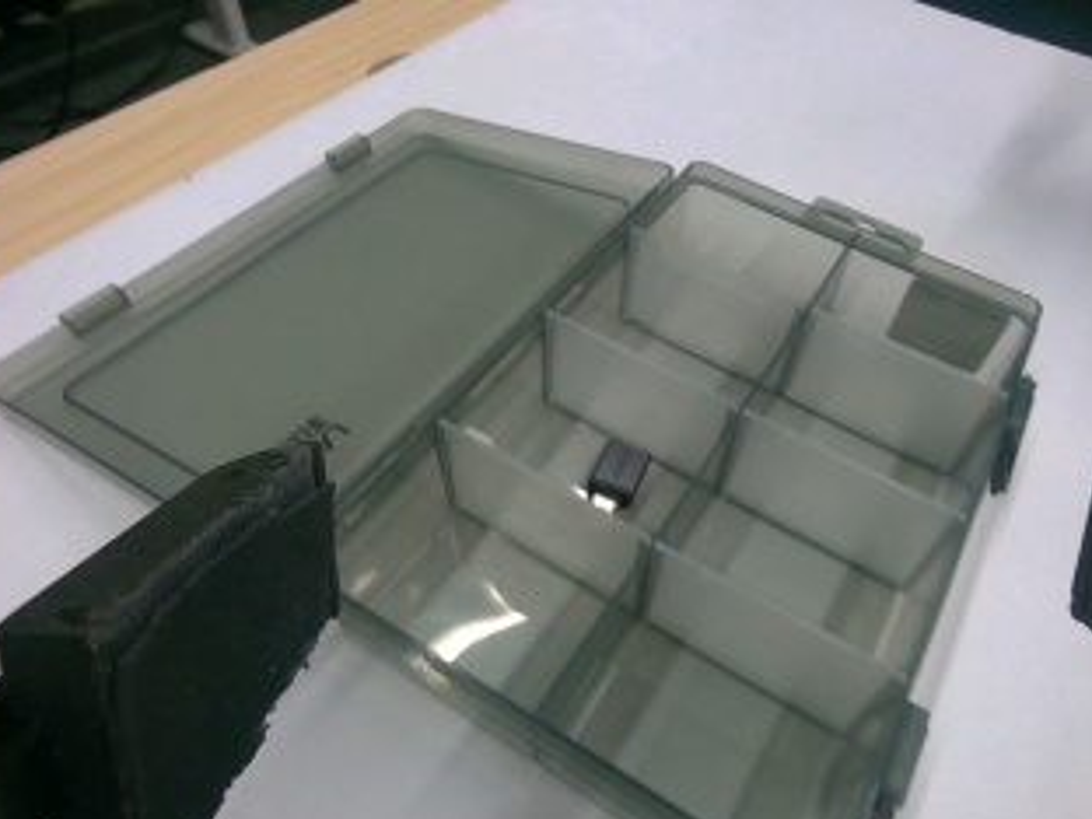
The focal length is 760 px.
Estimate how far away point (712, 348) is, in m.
0.265
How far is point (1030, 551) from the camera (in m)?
0.237
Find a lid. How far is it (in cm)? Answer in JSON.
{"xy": [313, 323], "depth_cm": 26.2}
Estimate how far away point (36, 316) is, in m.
0.257
